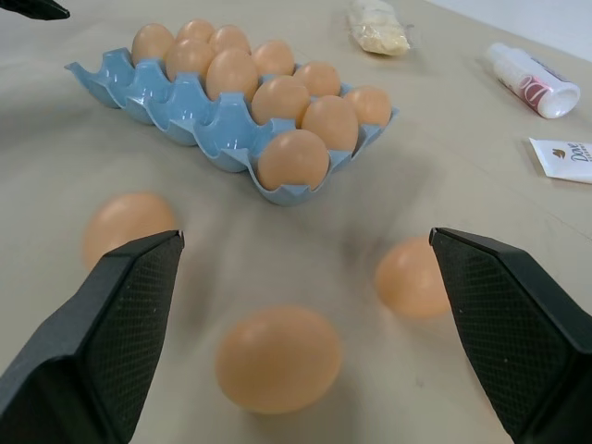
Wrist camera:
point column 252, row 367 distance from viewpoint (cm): 12.9
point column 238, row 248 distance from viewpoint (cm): 21.6
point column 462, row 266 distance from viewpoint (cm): 8.8
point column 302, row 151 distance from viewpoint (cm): 20.8
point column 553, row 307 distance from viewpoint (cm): 6.1
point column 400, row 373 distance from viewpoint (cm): 16.2
